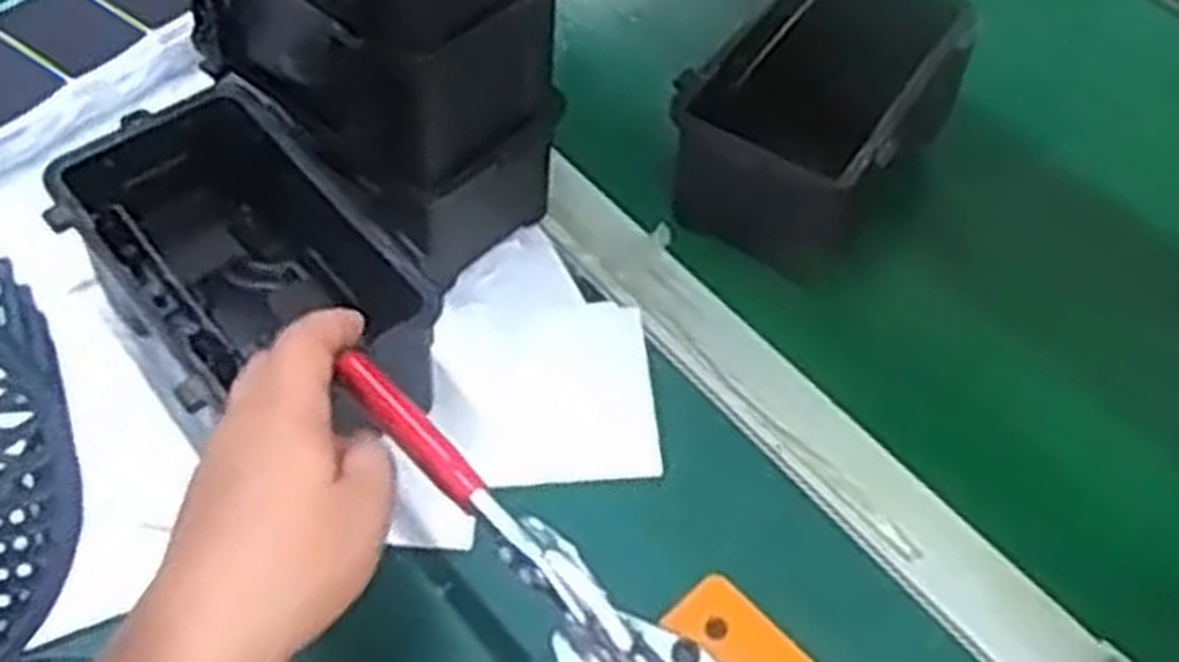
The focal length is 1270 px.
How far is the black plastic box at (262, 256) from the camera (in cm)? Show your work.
Endpoints: (226, 83), (427, 405)
Physical size: about 16.9 cm
Apparent size = sqrt((427 - 226)^2 + (405 - 83)^2) = 380 px
Depth = focal length * physical size / apparent size = 1270 * 16.9 / 380 = 56.5 cm
